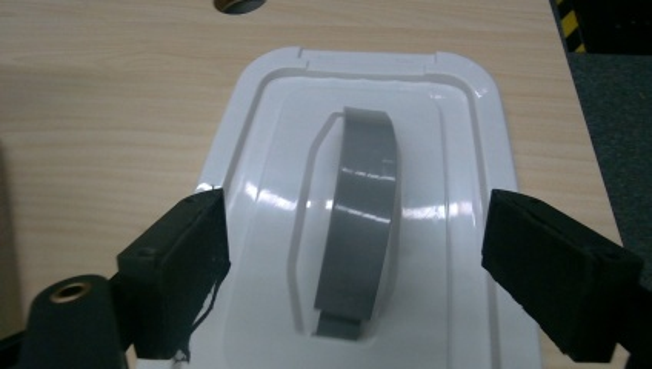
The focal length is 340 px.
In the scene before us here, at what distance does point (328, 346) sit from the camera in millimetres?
152

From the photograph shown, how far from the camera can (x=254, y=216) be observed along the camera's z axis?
0.611ft

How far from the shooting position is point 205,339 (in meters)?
0.16

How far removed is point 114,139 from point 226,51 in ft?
0.34

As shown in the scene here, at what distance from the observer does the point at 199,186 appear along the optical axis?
19.1cm

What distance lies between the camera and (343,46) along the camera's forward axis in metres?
0.25

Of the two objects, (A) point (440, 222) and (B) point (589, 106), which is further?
(B) point (589, 106)

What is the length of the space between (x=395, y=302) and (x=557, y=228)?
3.95 inches

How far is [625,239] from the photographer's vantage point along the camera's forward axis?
2.677 feet

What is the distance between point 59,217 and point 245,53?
0.540 feet

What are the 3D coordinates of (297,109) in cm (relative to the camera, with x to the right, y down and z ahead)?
(-1.8, -4.9, 21.9)

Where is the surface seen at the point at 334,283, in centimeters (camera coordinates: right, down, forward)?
(0.4, 4.0, 13.4)

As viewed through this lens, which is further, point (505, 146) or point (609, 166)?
point (609, 166)

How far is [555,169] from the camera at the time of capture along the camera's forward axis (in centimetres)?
18.7

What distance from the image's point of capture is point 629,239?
0.81 m

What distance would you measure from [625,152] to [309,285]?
1144mm

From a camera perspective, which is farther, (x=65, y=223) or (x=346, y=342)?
(x=65, y=223)
